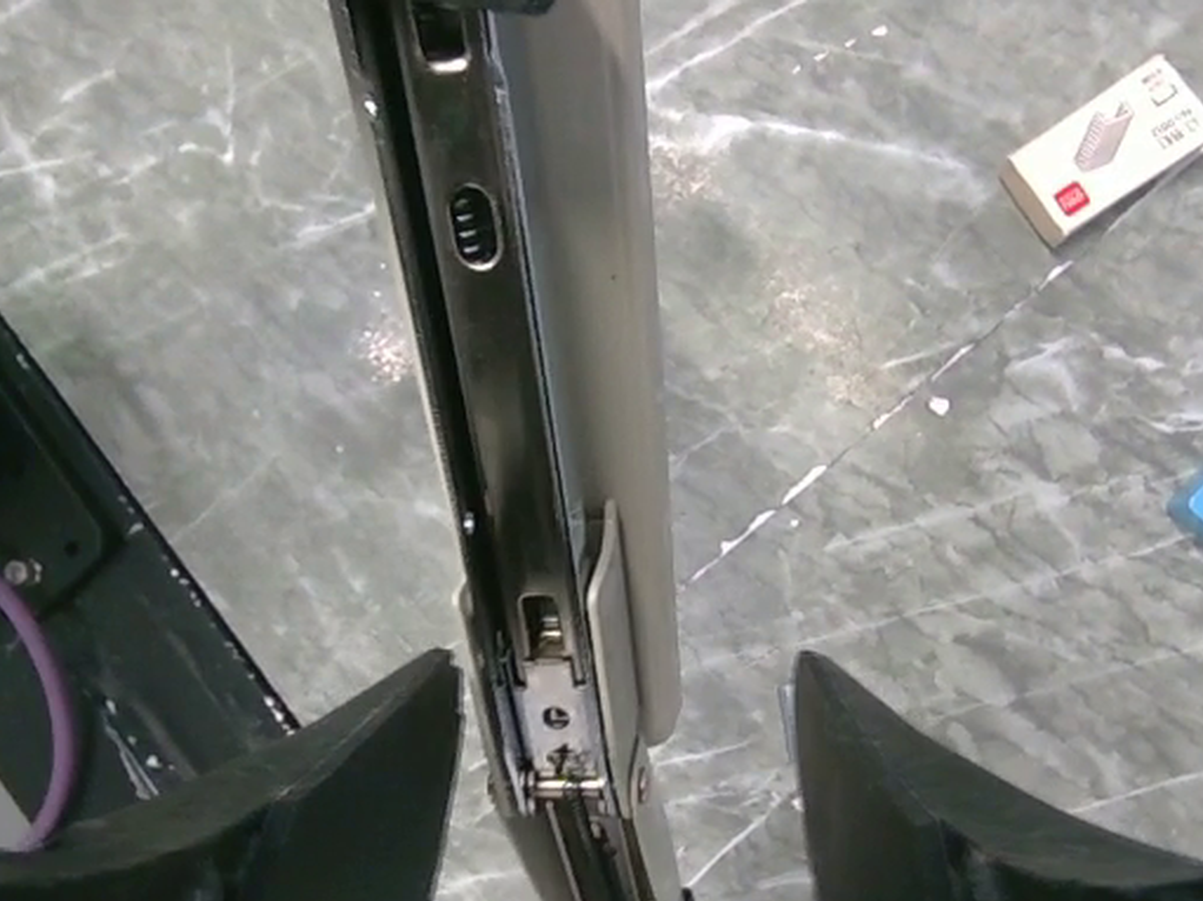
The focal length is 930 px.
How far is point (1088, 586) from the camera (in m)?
0.297
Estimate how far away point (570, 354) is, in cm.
11.7
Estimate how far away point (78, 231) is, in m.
0.373
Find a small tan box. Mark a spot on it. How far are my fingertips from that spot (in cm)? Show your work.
Where the fingertips would meet: at (622, 674), depth ≈ 14.9 cm
Small tan box: at (1147, 123), depth ≈ 27.8 cm
Ahead = object depth - fingertip depth = 27.8 - 14.9 = 12.9 cm
Right of the fingertips ≈ 15.5 cm
Down from the fingertips ≈ -15.1 cm
Distance = √(ahead² + right² + down²) = √(12.9² + 15.5² + (-15.1)²) = 25.2 cm
